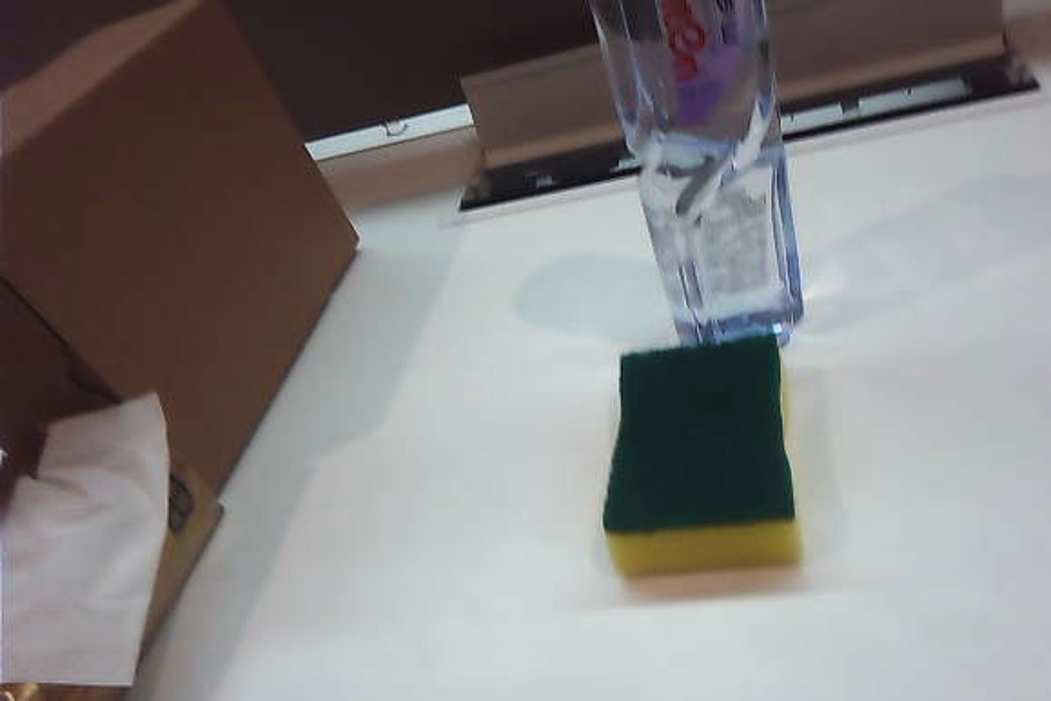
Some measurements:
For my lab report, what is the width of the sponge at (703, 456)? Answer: roughly 2.6 inches
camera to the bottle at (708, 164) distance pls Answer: roughly 12.6 inches
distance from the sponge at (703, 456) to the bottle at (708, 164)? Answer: roughly 4.5 inches
